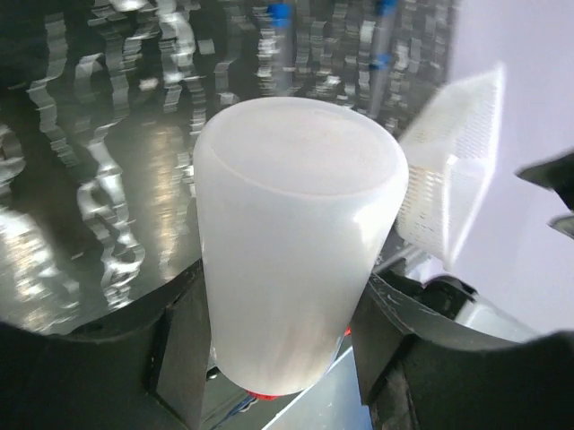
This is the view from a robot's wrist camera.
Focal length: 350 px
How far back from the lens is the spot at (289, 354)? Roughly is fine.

12 centimeters.

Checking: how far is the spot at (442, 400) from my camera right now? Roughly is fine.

6 centimeters.

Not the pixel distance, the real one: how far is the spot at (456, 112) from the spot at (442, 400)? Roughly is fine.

57 centimeters.

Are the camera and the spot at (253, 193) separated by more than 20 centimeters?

No.

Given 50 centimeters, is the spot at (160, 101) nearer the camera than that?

Yes.

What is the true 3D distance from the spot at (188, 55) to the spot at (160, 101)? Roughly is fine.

4 centimeters.

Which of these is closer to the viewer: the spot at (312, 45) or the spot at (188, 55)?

The spot at (188, 55).

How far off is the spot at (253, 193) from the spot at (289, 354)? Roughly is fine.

6 centimeters.

